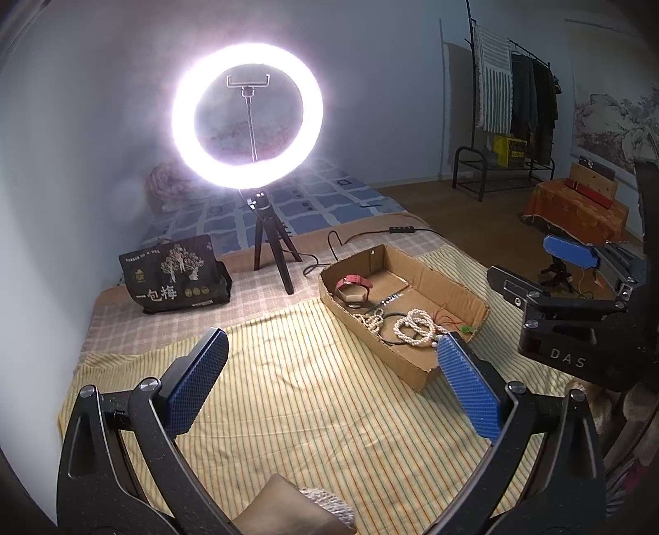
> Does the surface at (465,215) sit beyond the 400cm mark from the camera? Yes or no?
No.
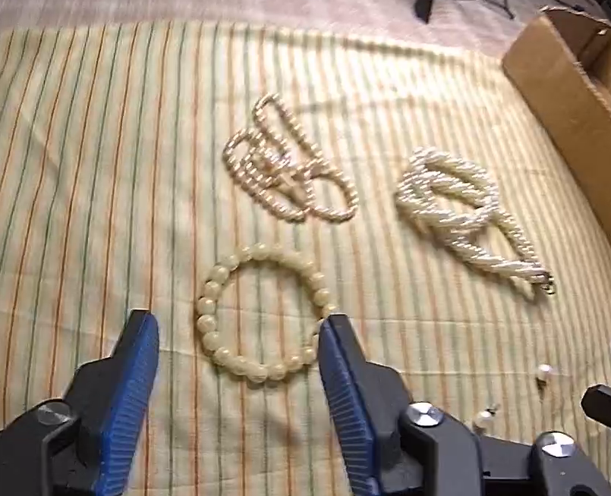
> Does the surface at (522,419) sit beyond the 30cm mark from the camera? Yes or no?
No.
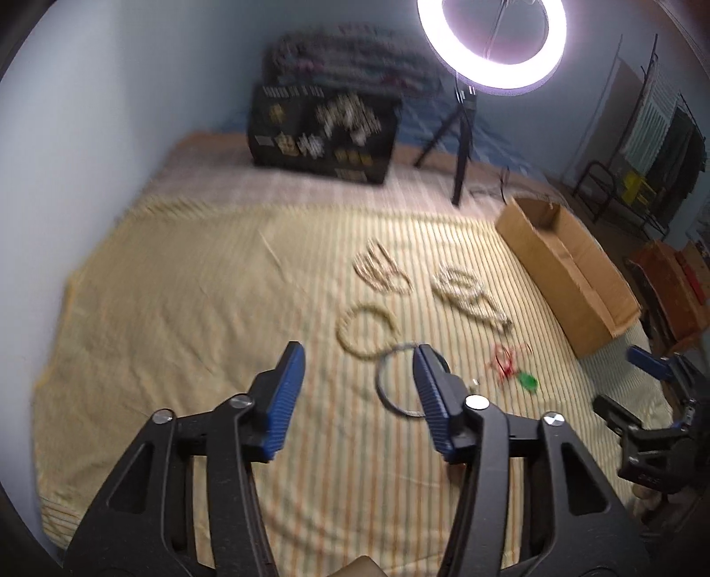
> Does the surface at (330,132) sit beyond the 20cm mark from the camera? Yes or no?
Yes.
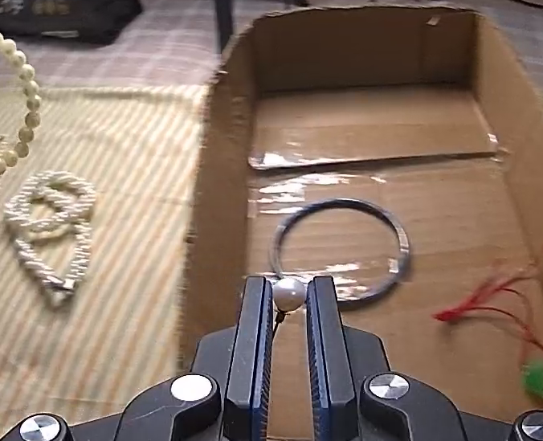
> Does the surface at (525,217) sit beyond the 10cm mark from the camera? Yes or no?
Yes.
